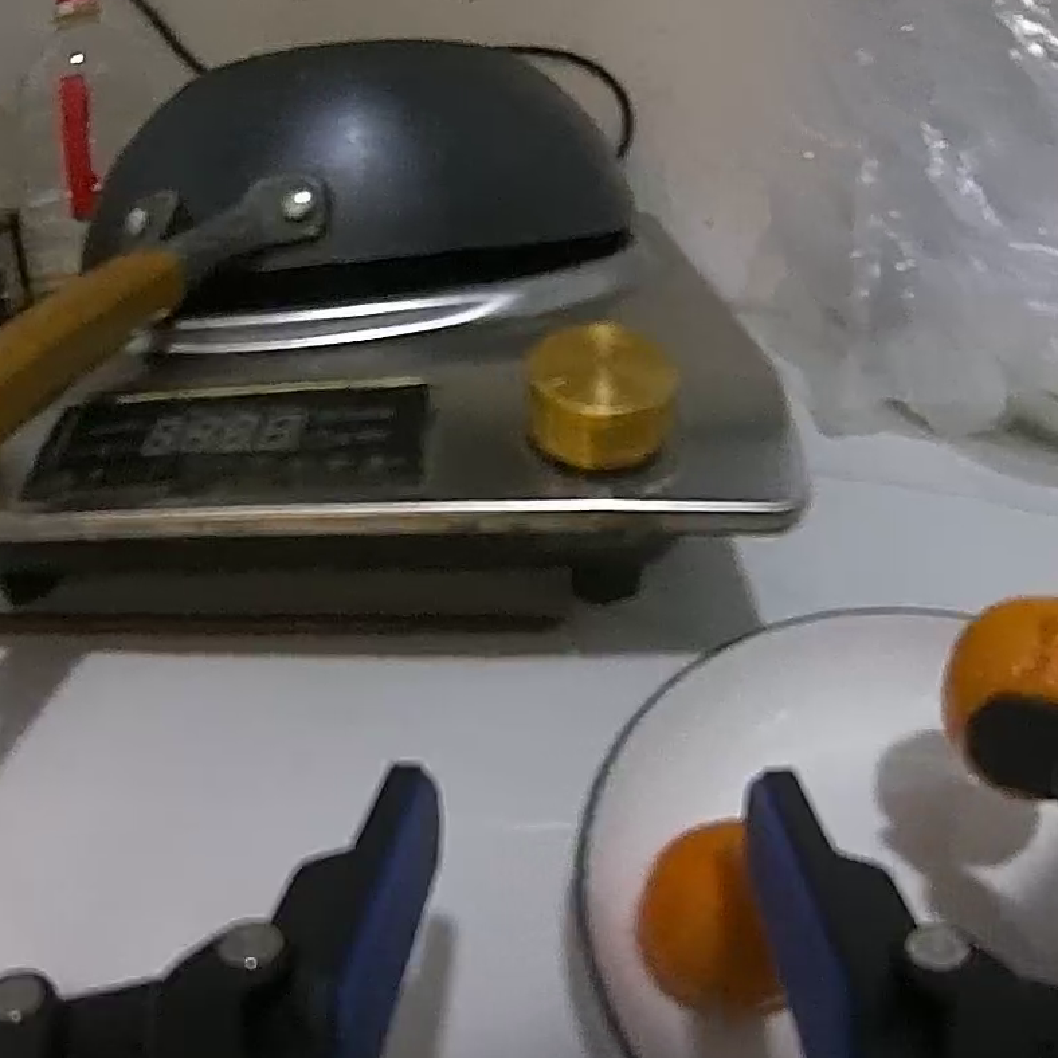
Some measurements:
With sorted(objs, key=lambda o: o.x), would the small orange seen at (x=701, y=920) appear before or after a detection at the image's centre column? after
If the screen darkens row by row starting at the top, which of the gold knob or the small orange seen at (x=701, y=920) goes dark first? the gold knob
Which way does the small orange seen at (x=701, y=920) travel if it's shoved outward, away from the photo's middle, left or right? right
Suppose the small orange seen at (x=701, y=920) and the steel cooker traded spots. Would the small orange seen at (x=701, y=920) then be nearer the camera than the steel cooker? no
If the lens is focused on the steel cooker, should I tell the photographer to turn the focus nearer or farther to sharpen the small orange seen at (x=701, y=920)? nearer
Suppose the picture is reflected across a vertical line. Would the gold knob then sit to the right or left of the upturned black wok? left
